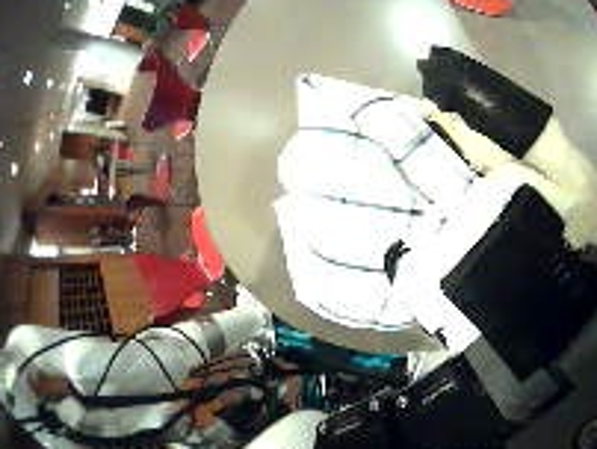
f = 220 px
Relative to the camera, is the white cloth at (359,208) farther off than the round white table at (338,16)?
no
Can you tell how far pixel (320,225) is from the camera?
I'd say 203 millimeters.
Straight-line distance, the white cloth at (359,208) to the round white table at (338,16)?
They're about 387 millimeters apart.
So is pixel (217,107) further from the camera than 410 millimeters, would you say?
yes
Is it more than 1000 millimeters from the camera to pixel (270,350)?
no
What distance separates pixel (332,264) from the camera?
205 millimeters.
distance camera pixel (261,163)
Somewhere near 436 millimeters.
